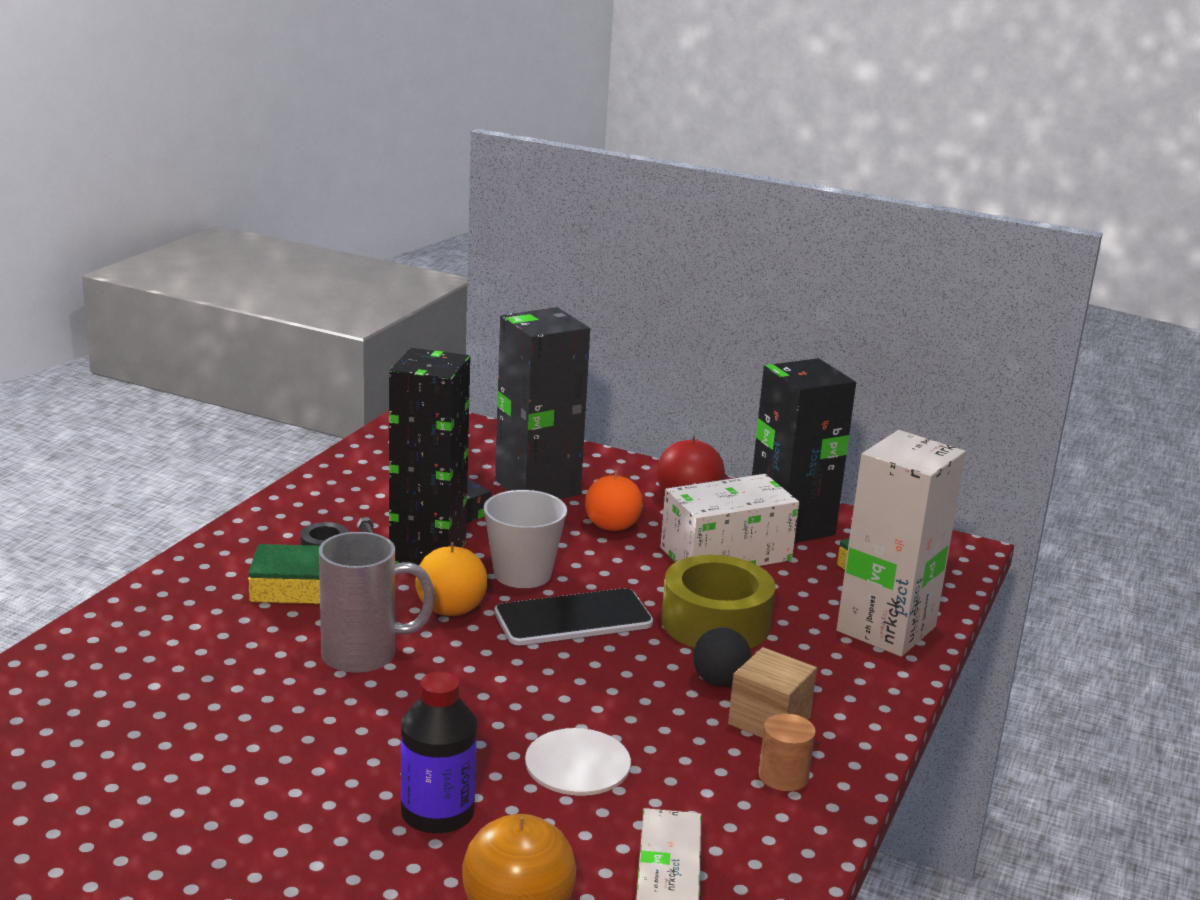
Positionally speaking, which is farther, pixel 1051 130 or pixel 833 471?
pixel 1051 130

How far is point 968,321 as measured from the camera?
6.019 feet

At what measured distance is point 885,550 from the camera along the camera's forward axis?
1.468 metres

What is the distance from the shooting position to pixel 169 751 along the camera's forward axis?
1.291 metres

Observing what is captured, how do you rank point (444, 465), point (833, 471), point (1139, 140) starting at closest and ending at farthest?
point (444, 465), point (833, 471), point (1139, 140)

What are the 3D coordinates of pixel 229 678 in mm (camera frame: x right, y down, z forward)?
(-338, 208, 1395)

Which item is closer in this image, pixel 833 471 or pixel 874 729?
pixel 874 729

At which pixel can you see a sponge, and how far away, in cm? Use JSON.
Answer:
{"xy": [285, 574], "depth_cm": 150.5}

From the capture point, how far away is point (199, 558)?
159.2 centimetres

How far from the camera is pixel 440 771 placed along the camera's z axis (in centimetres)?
118.9

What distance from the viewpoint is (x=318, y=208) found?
4.197m

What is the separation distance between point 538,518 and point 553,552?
0.055 metres

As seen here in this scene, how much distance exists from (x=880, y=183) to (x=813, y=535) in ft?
10.603

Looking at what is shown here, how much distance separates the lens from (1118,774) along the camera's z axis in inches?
93.15

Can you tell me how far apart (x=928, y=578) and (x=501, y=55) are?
3.503 meters

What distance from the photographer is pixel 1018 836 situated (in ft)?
7.263

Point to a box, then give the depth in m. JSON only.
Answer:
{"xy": [806, 439], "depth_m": 1.646}

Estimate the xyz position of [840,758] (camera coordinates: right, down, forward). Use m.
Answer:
(0.210, 0.270, 1.336)

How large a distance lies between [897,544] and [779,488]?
22.4 centimetres
